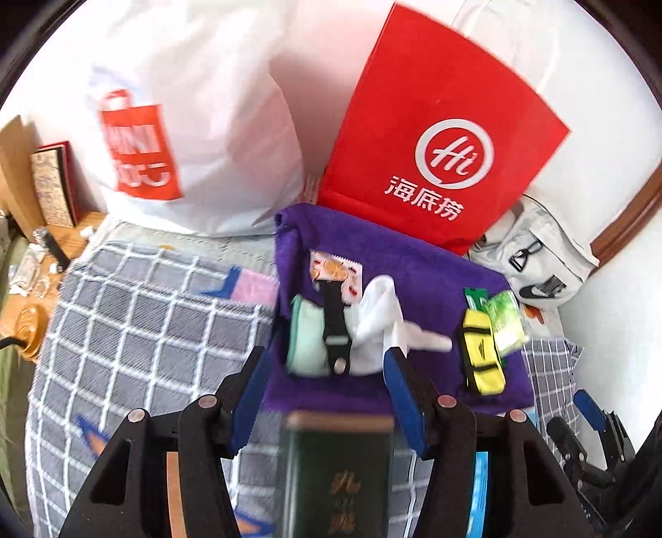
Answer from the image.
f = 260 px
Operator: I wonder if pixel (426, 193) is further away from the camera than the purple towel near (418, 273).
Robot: no
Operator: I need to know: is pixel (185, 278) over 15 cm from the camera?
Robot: yes
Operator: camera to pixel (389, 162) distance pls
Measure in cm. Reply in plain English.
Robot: 23.1 cm from the camera.
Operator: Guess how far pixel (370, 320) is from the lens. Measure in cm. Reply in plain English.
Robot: About 20.4 cm.
